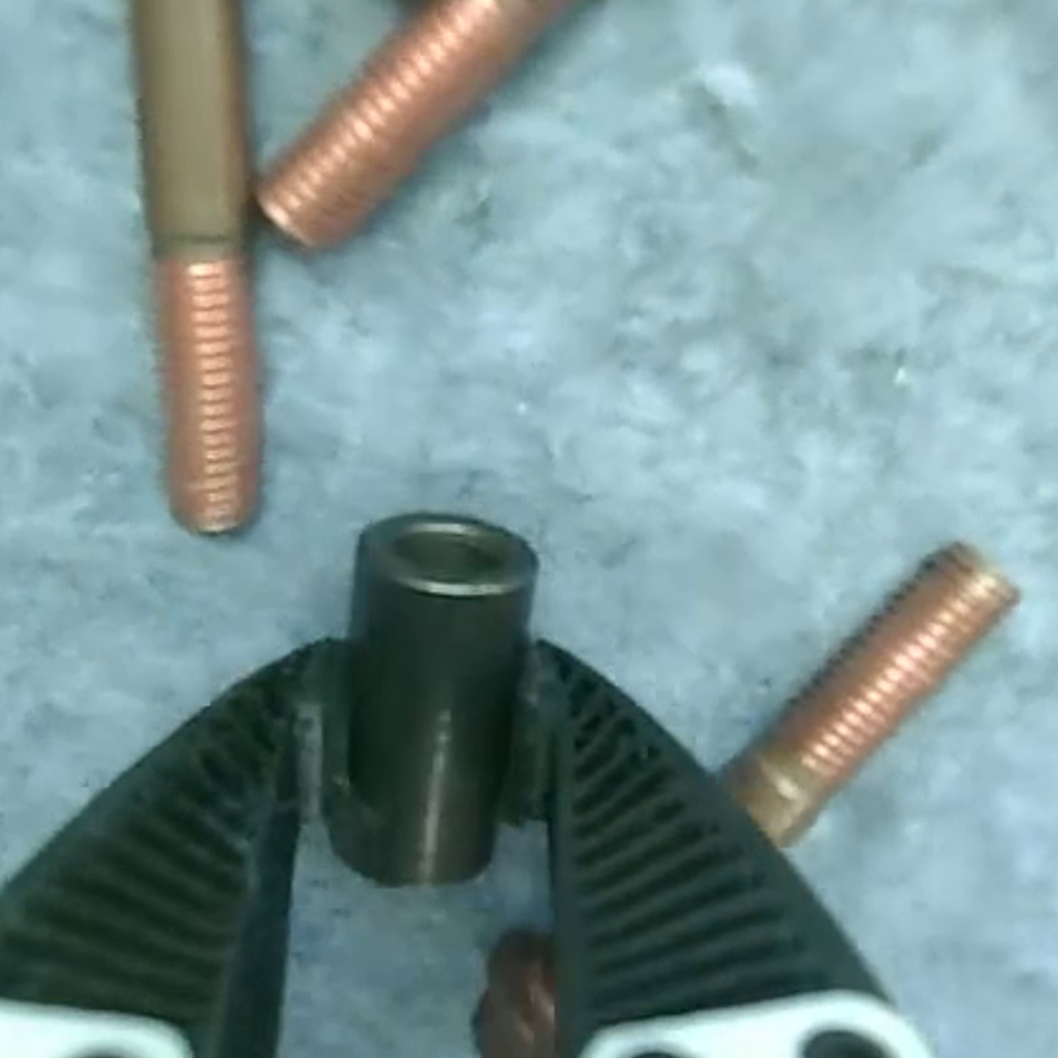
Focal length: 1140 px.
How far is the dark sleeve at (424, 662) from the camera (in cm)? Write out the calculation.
Physical size ≈ 3.5 cm
Opposite edges: (393, 883), (445, 515)
Apparent size = sqrt((445 - 393)^2 + (883 - 515)^2) = 372 px
Distance = focal length * physical size / apparent size = 1140 * 3.5 / 372 = 10.7 cm
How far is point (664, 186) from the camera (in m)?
0.11
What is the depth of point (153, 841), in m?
0.09
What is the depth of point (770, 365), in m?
0.11
